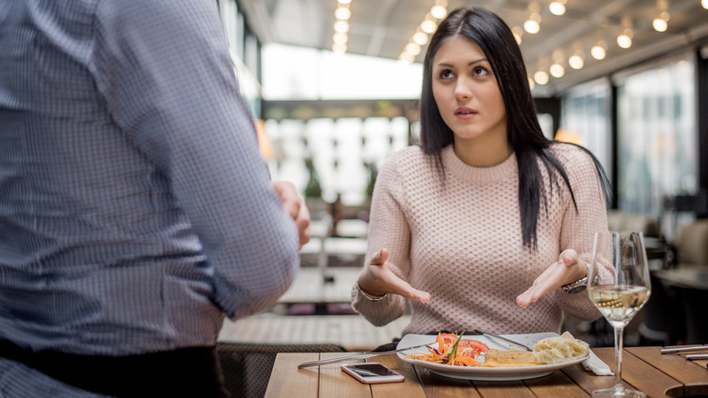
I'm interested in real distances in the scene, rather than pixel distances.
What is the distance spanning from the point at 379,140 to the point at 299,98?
1.77 meters

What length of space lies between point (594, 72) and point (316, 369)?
10799mm

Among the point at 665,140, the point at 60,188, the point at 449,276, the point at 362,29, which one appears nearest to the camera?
the point at 60,188

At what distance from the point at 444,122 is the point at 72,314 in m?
1.26

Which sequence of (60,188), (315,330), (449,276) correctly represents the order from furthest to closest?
(315,330) → (449,276) → (60,188)

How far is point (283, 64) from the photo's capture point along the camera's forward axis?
42.4 feet

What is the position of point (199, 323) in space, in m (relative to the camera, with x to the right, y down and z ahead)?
(-0.19, 0.15, 0.80)

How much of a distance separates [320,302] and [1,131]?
110 inches

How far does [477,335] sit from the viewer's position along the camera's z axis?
137 cm

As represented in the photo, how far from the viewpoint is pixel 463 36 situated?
1.63 metres

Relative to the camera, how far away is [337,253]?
18.6 feet

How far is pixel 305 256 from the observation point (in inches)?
200

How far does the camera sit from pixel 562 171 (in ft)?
5.38

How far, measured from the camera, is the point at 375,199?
1.76m

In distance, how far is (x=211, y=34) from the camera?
744mm

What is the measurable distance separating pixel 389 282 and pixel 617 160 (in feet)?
33.0

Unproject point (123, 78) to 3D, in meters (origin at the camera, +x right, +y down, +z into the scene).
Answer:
(-0.26, -0.13, 0.72)

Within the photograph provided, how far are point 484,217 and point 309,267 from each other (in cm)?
345

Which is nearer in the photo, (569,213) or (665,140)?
(569,213)

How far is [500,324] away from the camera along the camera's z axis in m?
1.58

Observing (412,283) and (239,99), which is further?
(412,283)

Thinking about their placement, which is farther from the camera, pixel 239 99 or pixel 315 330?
pixel 315 330

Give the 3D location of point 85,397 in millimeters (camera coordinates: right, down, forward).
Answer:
(-301, 223, 727)
